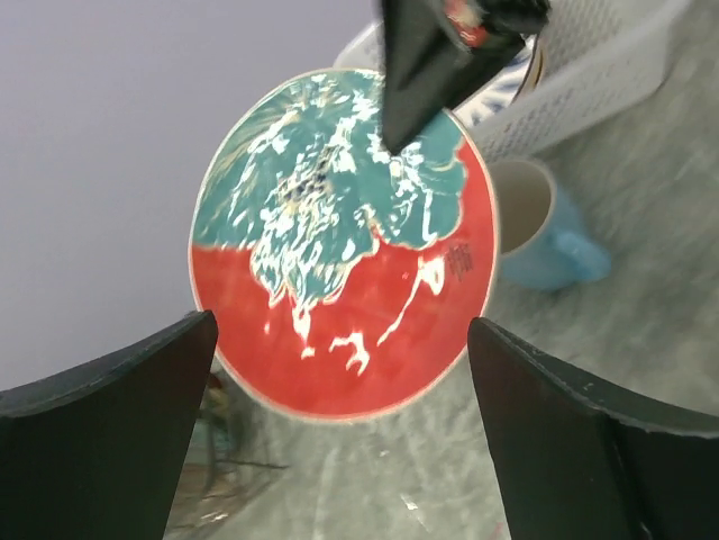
In this shot, the vertical image direction of the white lattice plastic bin at x=608, y=47 with respect to the light blue mug is up.
To reach the light blue mug, the red plate at x=343, y=258 would have to move horizontally in the image, toward the right.
In this shot, the vertical image direction of the red plate at x=343, y=258 with respect to the white lattice plastic bin at x=608, y=47 is down.
Side of the white lattice plastic bin at x=608, y=47 the gripper is on (as seen in the image): left
